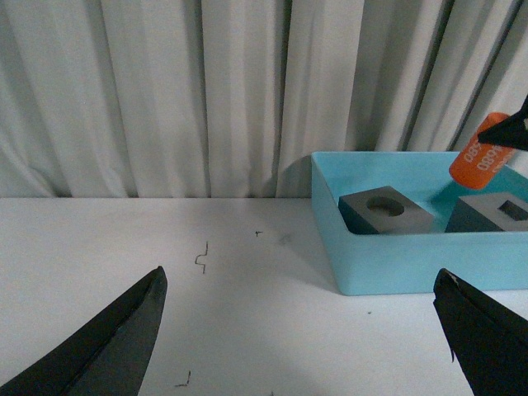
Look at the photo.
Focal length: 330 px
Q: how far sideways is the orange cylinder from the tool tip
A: right 228 millimeters
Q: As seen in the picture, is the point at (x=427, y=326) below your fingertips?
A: yes
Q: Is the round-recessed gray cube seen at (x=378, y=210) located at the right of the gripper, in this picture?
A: yes
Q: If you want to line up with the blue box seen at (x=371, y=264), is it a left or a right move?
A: right
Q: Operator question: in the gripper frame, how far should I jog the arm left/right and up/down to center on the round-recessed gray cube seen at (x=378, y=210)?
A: right 150 millimeters, down 168 millimeters
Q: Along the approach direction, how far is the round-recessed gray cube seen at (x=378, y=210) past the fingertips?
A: 312 millimeters
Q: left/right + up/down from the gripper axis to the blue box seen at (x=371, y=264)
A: right 117 millimeters, down 184 millimeters
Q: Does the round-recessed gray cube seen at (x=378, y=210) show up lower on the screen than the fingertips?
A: no
